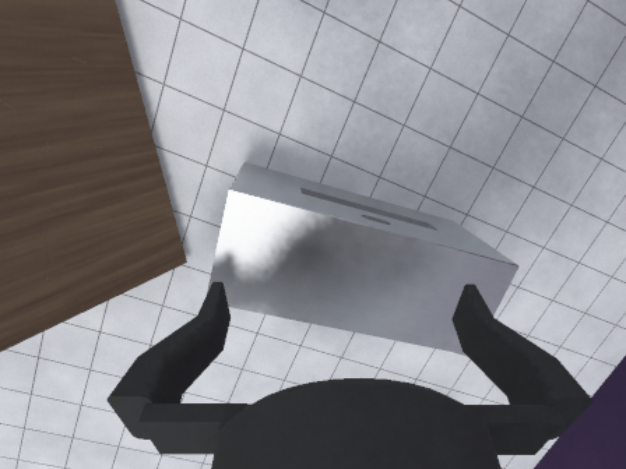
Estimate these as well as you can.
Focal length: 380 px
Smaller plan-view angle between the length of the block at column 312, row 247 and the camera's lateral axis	16°
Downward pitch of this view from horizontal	71°
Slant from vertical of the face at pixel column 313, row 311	90°
